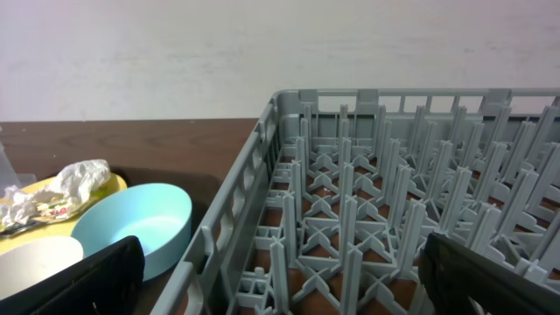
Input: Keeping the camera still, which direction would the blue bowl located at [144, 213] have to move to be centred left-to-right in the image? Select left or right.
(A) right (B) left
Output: (A) right
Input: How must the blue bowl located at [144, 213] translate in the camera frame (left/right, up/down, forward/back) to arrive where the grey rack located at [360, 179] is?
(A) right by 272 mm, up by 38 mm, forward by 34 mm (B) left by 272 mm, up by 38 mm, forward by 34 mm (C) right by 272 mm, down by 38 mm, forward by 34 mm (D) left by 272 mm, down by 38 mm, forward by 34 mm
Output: (A) right by 272 mm, up by 38 mm, forward by 34 mm
